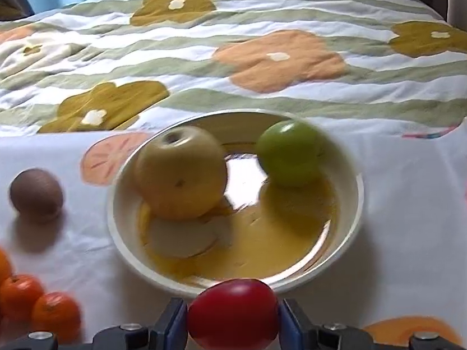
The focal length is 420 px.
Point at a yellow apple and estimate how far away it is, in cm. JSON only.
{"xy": [181, 171], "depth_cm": 29.8}
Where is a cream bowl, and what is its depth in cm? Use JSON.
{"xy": [348, 224], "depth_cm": 28.9}
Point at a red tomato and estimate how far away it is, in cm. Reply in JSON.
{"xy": [233, 317], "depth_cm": 12.7}
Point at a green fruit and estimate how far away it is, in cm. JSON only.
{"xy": [289, 152], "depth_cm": 31.9}
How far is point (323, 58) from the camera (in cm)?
85.1
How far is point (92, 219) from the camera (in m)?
0.354
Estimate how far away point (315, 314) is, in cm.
27.3
